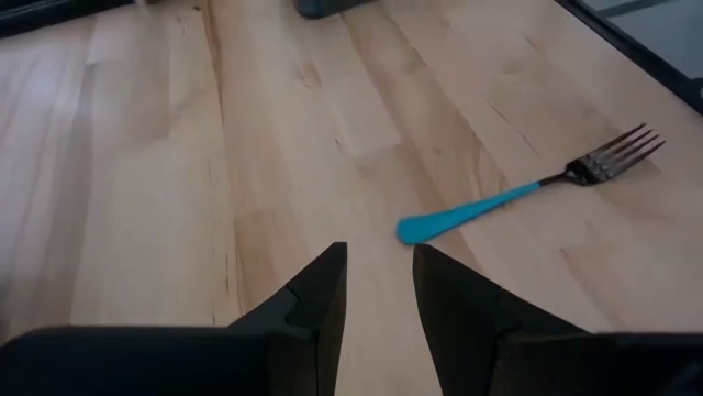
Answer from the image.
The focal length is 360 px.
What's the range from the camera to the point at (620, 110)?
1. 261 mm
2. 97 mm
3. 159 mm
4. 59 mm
1.
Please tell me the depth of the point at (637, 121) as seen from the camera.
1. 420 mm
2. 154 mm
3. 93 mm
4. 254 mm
4.
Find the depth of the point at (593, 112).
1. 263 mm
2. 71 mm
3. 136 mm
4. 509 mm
1.
